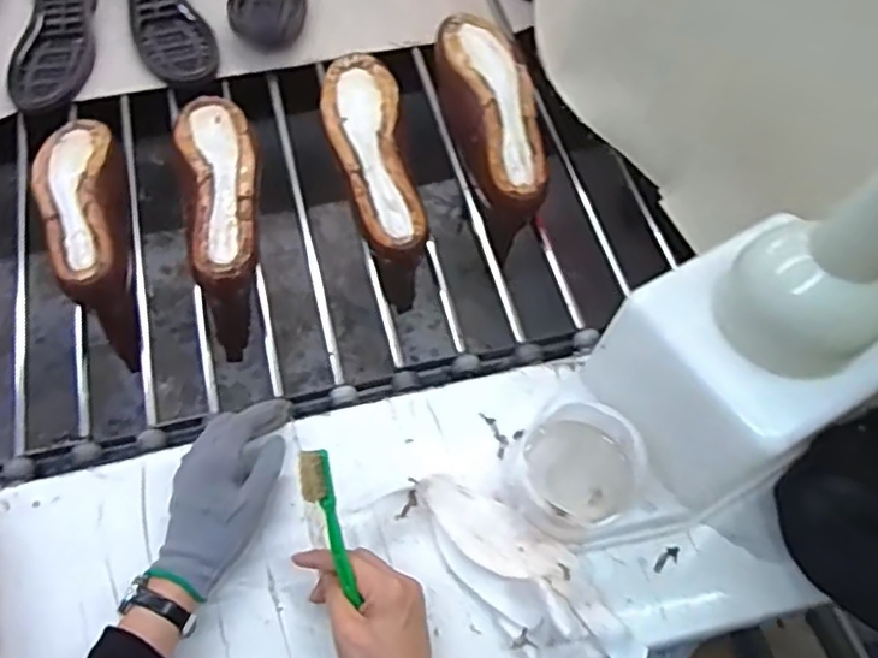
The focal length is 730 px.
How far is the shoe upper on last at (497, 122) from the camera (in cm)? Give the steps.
Edge pixels: (459, 15), (530, 224)
True size ≈ 23.2 cm
Apparent size = √((530 - 459)² + (224 - 15)²) = 221 px
Depth = focal length · true size / apparent size = 730 · 23.2 / 221 = 76.6 cm
